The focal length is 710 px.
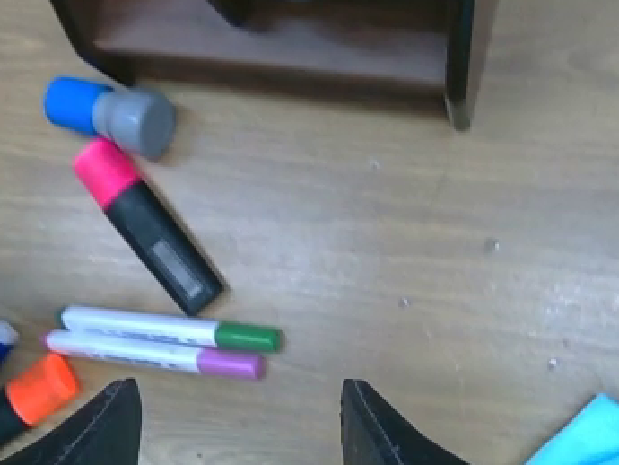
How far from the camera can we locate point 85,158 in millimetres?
368

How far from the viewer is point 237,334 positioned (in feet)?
1.110

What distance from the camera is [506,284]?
324 millimetres

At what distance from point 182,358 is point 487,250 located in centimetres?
15.5

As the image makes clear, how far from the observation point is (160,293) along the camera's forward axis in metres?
0.364

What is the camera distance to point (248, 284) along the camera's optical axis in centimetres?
35.3

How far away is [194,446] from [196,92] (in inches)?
7.24

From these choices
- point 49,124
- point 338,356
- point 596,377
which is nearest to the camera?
point 596,377

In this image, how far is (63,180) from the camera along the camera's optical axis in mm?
389

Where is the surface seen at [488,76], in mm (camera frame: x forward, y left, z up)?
(342, -83, 72)

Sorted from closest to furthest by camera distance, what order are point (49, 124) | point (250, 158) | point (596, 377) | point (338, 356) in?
point (596, 377) < point (338, 356) < point (250, 158) < point (49, 124)

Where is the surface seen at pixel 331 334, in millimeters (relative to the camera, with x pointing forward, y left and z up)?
(339, -10, -50)

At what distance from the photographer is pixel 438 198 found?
33.8cm

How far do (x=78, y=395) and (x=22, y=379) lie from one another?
0.100 ft

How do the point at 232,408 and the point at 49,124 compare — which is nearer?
the point at 232,408

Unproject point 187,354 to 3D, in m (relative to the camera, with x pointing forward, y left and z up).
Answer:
(0.344, 0.061, -0.061)

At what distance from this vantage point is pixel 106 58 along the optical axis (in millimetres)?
354

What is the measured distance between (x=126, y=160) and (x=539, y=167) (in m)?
0.204

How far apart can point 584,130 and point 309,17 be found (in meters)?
0.132

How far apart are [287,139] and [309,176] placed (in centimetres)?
2.3

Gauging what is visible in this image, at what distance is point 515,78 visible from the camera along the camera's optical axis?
13.33 inches

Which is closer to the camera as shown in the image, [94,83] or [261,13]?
[261,13]

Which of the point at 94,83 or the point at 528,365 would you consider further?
the point at 94,83
